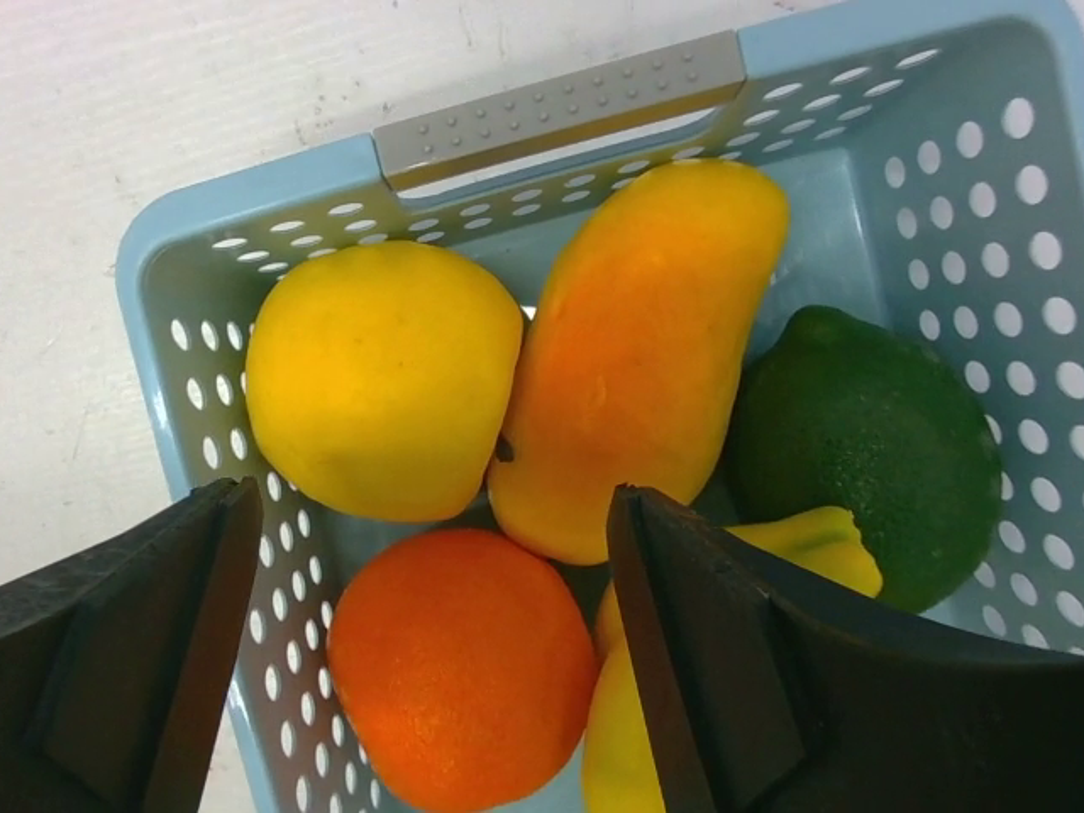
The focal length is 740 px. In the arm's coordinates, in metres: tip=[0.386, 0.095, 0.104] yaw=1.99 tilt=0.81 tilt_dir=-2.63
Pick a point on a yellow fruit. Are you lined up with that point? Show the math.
Yellow fruit: pixel (385, 342)
Where the gripper would land if it went straight down: (447, 468)
Offset right in the image ~ -0.014 m
Offset up in the image ~ 0.032 m
Image right, in the arm's axes = (cos(yaw), sin(yaw)) = (cos(1.99), sin(1.99)) = (-0.407, 0.913)
Image up, in the arm's axes = (-sin(yaw), cos(yaw)) = (-0.913, -0.407)
Move = offset right * image right + offset up * image up = -0.014 * (-0.407, 0.913) + 0.032 * (-0.913, -0.407) = (-0.024, -0.026) m
Goal = tip + move = (0.386, 0.095) + (-0.024, -0.026) = (0.362, 0.069) m
Distance to move = sqrt((-0.024)**2 + (-0.026)**2) = 0.035 m
Lined up (within 0.02 m)? 0.035 >= 0.02, so no
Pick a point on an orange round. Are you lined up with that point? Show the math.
Orange round: pixel (459, 639)
Where the gripper would land if it went straight down: (447, 468)
Offset right in the image ~ 0.004 m
Offset up in the image ~ -0.041 m
Image right, in the arm's axes = (cos(yaw), sin(yaw)) = (cos(1.99), sin(1.99)) = (-0.407, 0.913)
Image up, in the arm's axes = (-sin(yaw), cos(yaw)) = (-0.913, -0.407)
Move = offset right * image right + offset up * image up = 0.004 * (-0.407, 0.913) + (-0.041) * (-0.913, -0.407) = (0.036, 0.020) m
Goal = tip + move = (0.386, 0.095) + (0.036, 0.020) = (0.422, 0.115) m
Distance to move = sqrt(0.036**2 + 0.020**2) = 0.041 m
Lined up (within 0.02 m)? 0.041 >= 0.02, so no
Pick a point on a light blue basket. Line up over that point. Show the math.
Light blue basket: pixel (908, 105)
Where the gripper would land if it went straight down: (447, 468)
Offset right in the image ~ 0.118 m
Offset up in the image ~ 0.094 m
Image right, in the arm's axes = (cos(yaw), sin(yaw)) = (cos(1.99), sin(1.99)) = (-0.407, 0.913)
Image up, in the arm's axes = (-sin(yaw), cos(yaw)) = (-0.913, -0.407)
Move = offset right * image right + offset up * image up = 0.118 * (-0.407, 0.913) + 0.094 * (-0.913, -0.407) = (-0.134, 0.069) m
Goal = tip + move = (0.386, 0.095) + (-0.134, 0.069) = (0.252, 0.164) m
Distance to move = sqrt((-0.134)**2 + 0.069**2) = 0.151 m
Lined up already (within 0.02 m)? 0.151 >= 0.02, so no
